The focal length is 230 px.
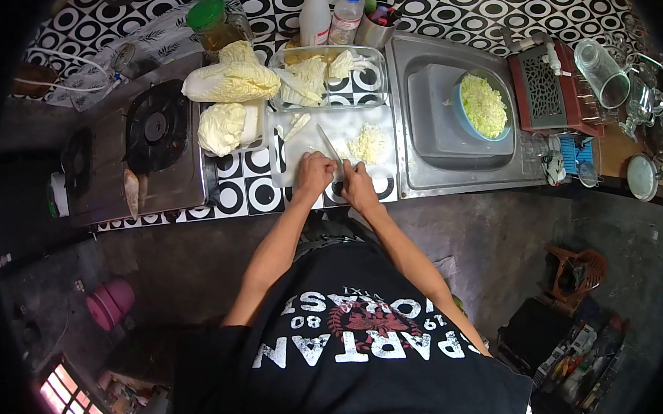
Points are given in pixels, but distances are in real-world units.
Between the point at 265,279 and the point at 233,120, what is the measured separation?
310 millimetres

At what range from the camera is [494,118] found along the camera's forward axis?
0.485m

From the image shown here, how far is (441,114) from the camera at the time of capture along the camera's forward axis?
0.545 metres

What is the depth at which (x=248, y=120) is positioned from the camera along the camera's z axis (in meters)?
0.475

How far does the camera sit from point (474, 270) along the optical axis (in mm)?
1560

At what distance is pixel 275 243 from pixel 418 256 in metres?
0.263

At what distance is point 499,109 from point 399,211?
3.316 feet

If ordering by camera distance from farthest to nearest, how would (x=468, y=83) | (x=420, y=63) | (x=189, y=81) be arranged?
(x=420, y=63), (x=468, y=83), (x=189, y=81)

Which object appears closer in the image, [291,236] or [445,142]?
[291,236]

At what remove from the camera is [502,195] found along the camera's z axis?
151.6 centimetres

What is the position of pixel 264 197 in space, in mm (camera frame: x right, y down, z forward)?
(-175, -24, 583)

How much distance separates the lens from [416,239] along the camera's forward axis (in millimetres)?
1492

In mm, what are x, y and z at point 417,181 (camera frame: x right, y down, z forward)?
(238, -71, 605)

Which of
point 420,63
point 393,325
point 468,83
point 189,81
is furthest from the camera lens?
point 420,63

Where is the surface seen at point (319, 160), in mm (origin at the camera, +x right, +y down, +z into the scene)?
(-26, -105, 512)

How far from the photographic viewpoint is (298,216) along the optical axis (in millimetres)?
445

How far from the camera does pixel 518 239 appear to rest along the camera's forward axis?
5.142 feet

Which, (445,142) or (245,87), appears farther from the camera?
(445,142)

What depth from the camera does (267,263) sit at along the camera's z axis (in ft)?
1.164

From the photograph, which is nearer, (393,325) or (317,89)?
(393,325)

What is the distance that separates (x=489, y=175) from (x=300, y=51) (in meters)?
0.683

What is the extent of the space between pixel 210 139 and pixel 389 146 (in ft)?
1.432

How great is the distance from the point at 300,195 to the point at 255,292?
0.226 meters
